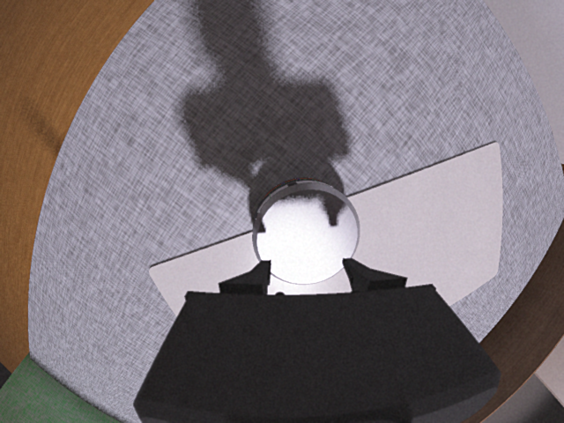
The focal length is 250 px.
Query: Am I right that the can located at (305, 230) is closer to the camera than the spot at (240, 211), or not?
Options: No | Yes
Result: Yes
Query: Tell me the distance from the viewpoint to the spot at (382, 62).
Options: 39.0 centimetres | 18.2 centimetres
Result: 18.2 centimetres
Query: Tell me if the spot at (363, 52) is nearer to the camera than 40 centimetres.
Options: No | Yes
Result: Yes
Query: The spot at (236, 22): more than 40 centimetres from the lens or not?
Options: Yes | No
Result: No
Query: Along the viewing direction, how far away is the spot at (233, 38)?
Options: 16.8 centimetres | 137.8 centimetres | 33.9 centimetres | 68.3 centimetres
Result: 16.8 centimetres
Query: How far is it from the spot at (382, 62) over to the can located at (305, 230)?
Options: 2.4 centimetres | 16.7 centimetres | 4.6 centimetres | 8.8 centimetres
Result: 16.7 centimetres
